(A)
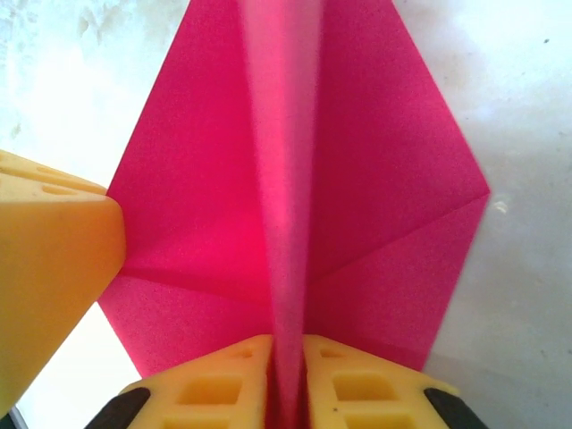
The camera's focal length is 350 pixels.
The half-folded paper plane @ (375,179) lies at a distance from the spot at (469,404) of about 0.052 meters.
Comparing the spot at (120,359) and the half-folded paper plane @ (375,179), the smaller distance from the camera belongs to the half-folded paper plane @ (375,179).
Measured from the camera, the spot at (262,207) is 0.095 meters away.
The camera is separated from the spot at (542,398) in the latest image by 0.065 meters.
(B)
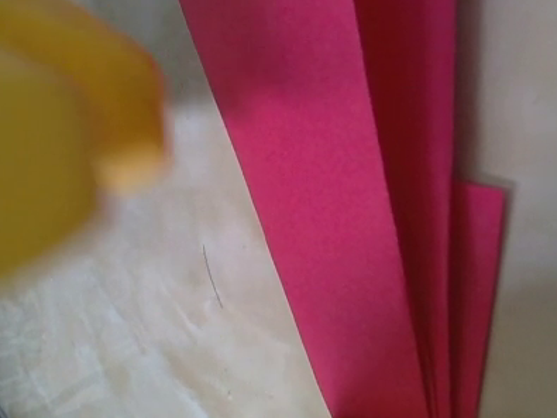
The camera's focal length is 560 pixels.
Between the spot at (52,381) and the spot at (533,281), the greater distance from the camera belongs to the spot at (52,381).
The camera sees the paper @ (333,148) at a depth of 0.075 meters.
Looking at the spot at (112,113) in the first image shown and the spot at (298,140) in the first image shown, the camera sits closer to the spot at (298,140) in the first image shown.
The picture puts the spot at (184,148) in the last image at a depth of 0.116 meters.
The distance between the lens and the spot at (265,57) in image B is 0.081 meters.
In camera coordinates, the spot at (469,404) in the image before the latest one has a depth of 0.072 meters.
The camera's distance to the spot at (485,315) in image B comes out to 0.064 meters.
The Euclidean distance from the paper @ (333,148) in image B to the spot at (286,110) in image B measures 0.010 meters.
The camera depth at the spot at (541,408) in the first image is 0.065 meters.
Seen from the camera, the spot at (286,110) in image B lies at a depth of 0.081 meters.
